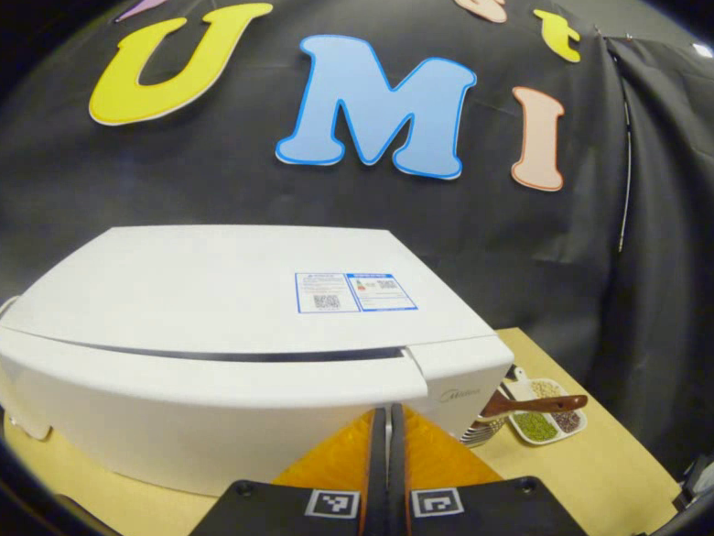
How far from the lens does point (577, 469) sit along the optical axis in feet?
0.819

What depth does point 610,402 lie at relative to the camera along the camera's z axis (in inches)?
22.18

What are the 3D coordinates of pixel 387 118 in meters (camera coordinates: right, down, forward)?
(0.050, -0.316, 0.479)

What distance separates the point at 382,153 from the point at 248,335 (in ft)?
1.503

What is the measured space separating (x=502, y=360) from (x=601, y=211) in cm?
77.6

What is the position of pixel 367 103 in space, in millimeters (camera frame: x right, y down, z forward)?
(11, -340, 457)

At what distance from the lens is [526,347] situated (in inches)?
22.42

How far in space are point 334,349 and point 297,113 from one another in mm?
465

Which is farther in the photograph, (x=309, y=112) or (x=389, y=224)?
(x=389, y=224)

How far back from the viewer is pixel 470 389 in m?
0.168

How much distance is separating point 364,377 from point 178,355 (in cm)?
10.5

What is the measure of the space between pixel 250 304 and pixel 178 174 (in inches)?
14.82

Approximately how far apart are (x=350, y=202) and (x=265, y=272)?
1.065 feet

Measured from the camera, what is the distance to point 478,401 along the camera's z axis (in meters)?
0.180

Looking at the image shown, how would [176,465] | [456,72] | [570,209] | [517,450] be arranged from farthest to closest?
[570,209], [456,72], [517,450], [176,465]

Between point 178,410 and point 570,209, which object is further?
point 570,209

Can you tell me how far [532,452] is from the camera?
0.310 meters

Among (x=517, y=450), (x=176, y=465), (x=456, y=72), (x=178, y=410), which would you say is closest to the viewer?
(x=178, y=410)

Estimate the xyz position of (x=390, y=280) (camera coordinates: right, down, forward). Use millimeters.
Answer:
(28, 12, 244)

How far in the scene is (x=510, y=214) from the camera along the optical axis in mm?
590

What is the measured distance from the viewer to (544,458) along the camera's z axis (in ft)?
0.954

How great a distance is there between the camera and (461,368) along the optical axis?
15.6cm

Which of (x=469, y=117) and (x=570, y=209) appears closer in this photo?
(x=469, y=117)
